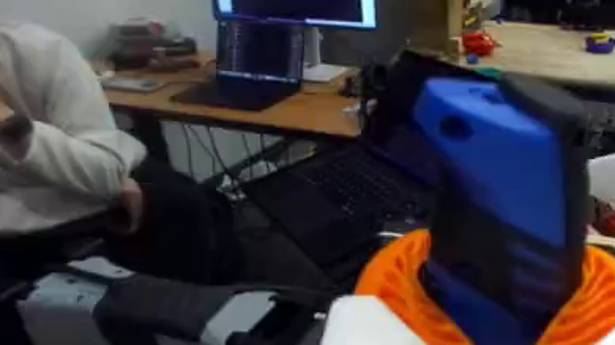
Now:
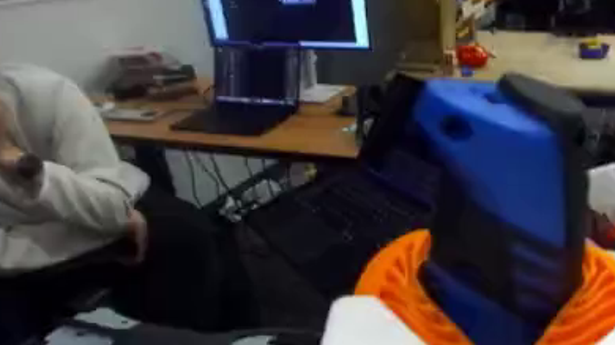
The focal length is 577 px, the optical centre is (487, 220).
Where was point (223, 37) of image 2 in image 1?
[227, 10]
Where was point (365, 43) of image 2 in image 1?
[371, 23]
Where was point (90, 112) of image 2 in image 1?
[88, 75]
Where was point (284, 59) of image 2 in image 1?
[289, 36]
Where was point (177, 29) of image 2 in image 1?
[180, 0]
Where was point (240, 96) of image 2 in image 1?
[242, 71]
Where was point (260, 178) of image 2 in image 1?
[258, 158]
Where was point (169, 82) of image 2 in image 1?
[170, 54]
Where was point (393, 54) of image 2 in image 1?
[399, 37]
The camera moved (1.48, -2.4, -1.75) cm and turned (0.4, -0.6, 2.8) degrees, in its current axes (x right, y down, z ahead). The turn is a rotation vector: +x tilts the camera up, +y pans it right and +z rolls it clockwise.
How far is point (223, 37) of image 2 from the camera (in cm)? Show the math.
Match in image 1: (227, 10)
Lens distortion: small
Without the rotation = (227, 10) rotated by (-0.4, 0.6, -2.8) degrees = (225, 28)
Disparity in y = 28 - 37 = -9 px, too small to triangulate
Estimated depth ≈ 193.8 cm
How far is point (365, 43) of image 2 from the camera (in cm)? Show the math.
Match in image 1: (371, 23)
Lens distortion: small
Without the rotation = (371, 23) rotated by (-0.4, 0.6, -2.8) degrees = (368, 34)
Disparity in y = 34 - 43 = -9 px, too small to triangulate
Estimated depth ≈ 182.2 cm
